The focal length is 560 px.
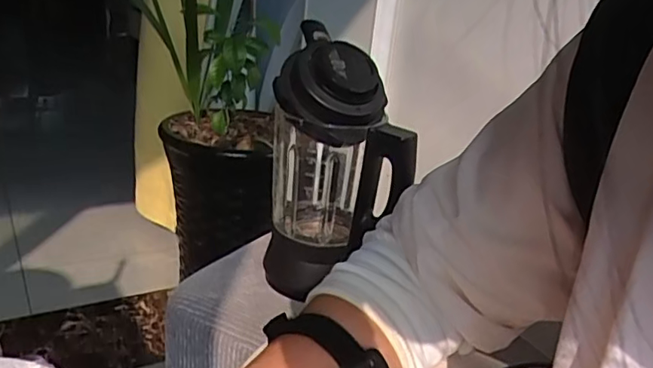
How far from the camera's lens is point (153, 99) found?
123.5 centimetres

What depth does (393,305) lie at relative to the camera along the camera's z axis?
0.351 metres

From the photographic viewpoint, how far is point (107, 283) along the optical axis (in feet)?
4.019

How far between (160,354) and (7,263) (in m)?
0.449

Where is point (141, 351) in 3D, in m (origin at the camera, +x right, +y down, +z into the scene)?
(-0.341, 0.309, 1.032)

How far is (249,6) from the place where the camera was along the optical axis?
1.212 m

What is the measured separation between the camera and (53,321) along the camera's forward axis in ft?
3.537

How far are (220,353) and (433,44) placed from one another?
55.9cm

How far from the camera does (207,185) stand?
0.954 meters

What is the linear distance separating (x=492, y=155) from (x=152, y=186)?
3.859 ft

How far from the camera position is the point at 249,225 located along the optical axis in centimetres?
98.9

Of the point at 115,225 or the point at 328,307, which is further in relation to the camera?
the point at 115,225

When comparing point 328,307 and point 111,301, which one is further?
point 111,301

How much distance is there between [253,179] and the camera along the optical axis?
36.83 inches

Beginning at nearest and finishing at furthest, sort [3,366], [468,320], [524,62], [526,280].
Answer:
[526,280] < [468,320] < [3,366] < [524,62]

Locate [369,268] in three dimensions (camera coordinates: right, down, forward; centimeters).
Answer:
(2.9, 5.6, 36.9)

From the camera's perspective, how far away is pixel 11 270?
1215 mm

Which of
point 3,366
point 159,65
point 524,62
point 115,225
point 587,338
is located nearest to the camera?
point 587,338

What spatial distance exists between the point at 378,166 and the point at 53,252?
950mm

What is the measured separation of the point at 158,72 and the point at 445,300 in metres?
0.965

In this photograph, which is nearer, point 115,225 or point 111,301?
point 111,301

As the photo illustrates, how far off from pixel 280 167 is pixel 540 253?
0.452 m

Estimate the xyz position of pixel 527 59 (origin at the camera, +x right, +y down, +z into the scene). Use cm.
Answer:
(33.1, -20.4, 92.4)
